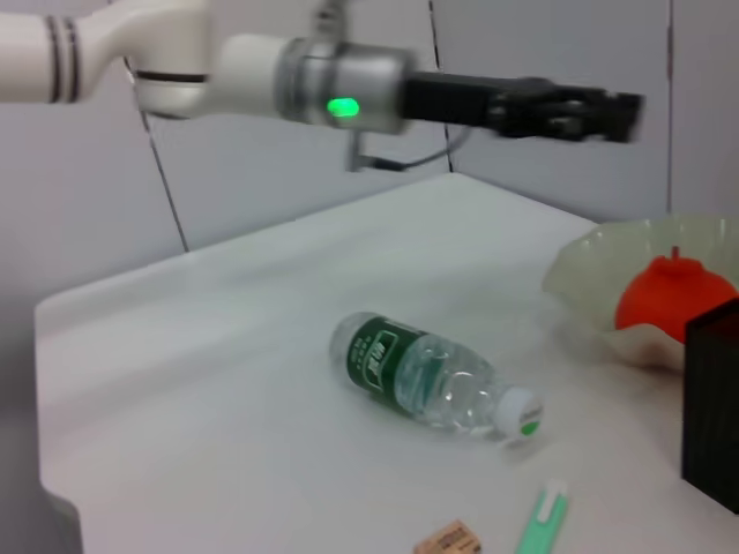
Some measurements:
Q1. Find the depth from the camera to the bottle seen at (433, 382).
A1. About 48.3 cm.

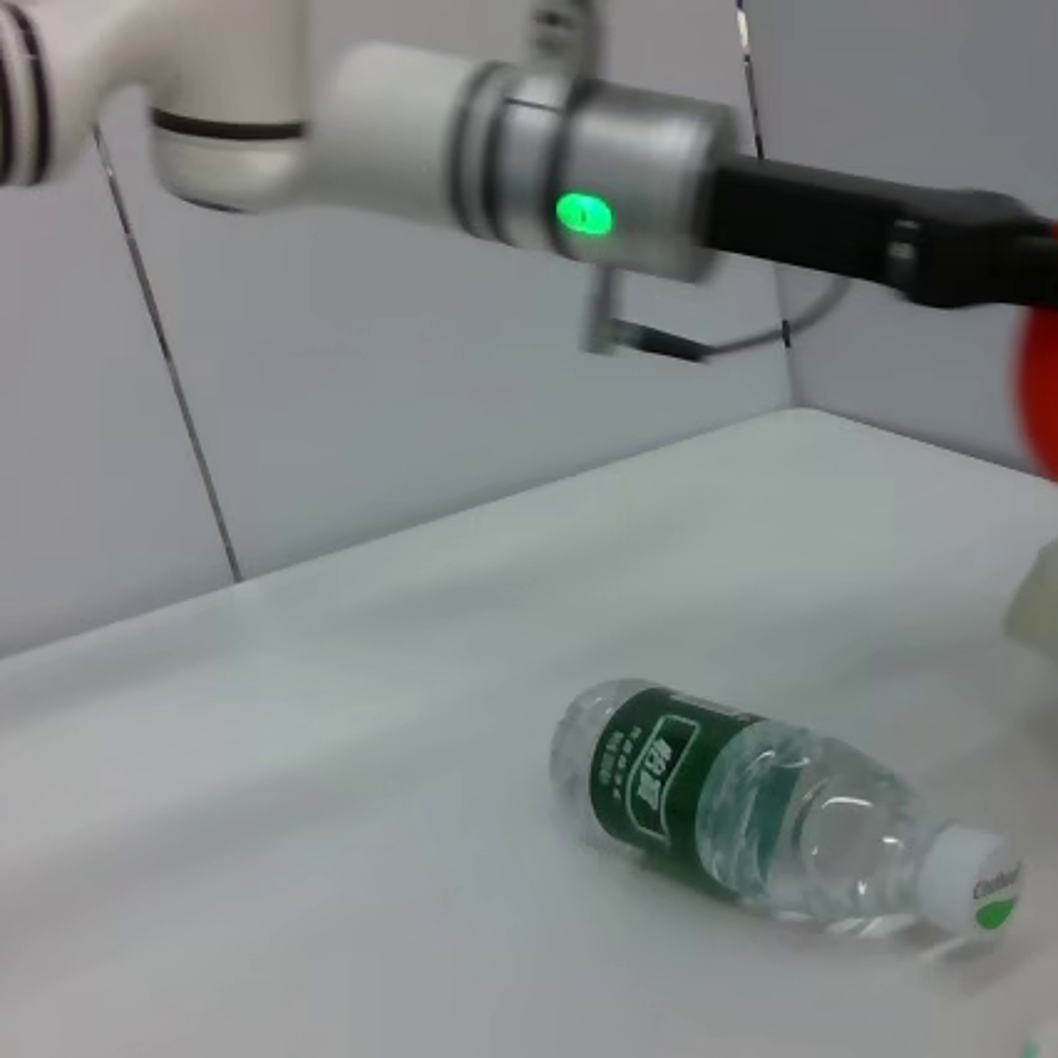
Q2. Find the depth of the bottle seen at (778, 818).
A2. About 48.3 cm.

